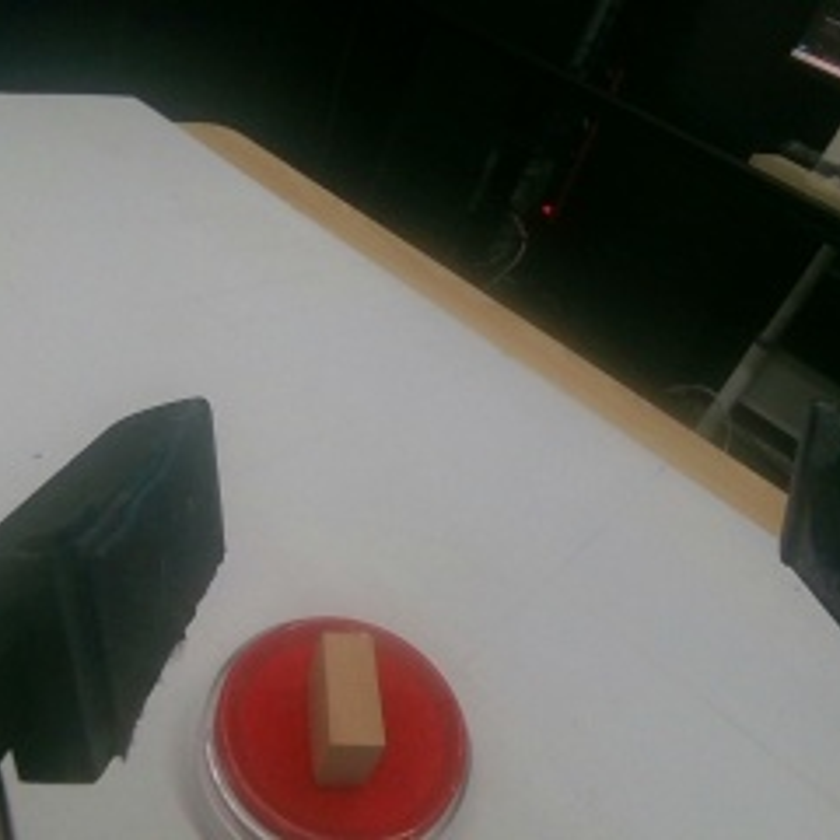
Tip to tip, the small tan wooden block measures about 3.9 cm.
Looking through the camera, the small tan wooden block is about 19.3 cm away.
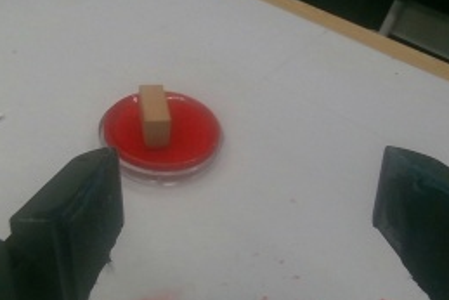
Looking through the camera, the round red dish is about 22.6 cm away.
